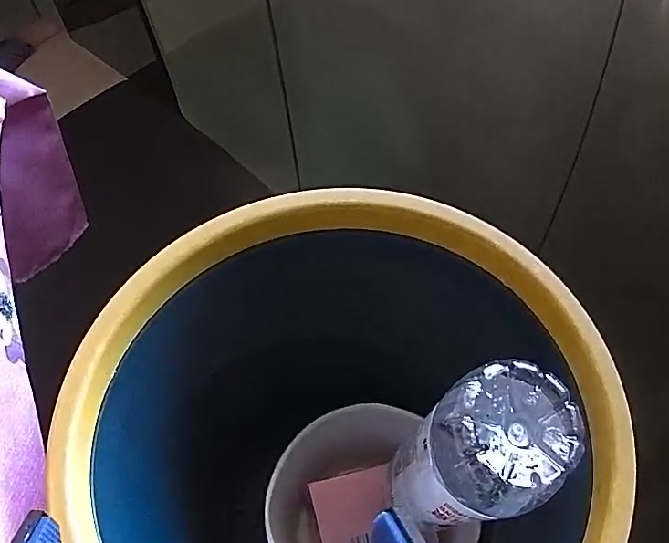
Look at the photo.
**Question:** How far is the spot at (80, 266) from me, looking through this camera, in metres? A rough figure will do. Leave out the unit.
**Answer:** 1.02

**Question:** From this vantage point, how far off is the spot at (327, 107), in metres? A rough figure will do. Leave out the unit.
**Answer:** 0.71

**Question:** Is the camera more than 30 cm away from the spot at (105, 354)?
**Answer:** No.

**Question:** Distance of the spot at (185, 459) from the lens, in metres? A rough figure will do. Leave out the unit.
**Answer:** 0.28

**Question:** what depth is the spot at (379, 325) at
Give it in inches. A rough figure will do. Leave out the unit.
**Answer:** 12

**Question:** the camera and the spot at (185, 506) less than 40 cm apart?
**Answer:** Yes.

